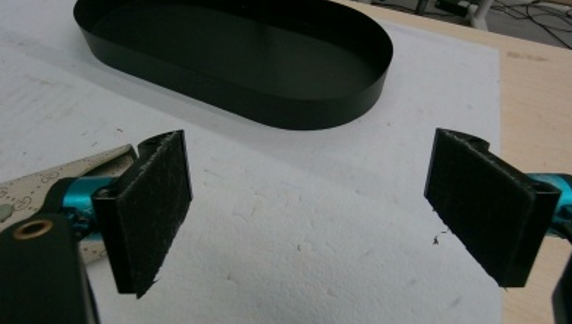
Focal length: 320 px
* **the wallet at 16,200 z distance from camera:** 15.6 centimeters
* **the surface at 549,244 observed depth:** 19.4 centimeters
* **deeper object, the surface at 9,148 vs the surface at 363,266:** The surface at 9,148
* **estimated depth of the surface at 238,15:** 35.0 centimeters
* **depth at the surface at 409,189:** 20.9 centimeters
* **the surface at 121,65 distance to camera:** 27.0 centimeters
